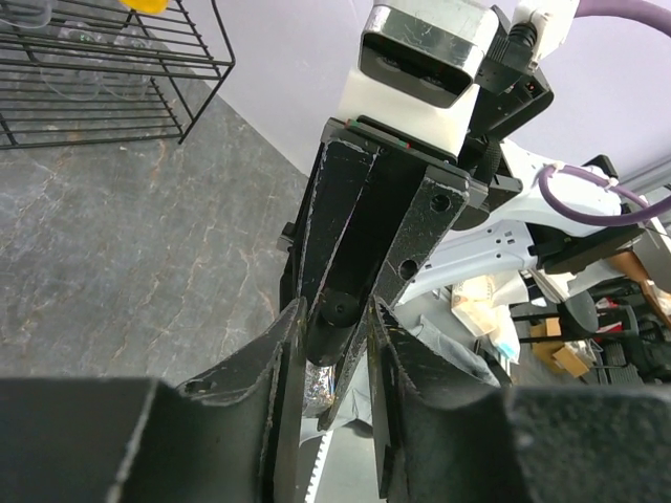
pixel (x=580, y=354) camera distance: 120.3 in
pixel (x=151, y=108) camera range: 23.7 in
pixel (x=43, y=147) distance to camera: 18.7 in
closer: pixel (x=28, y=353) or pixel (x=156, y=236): pixel (x=28, y=353)
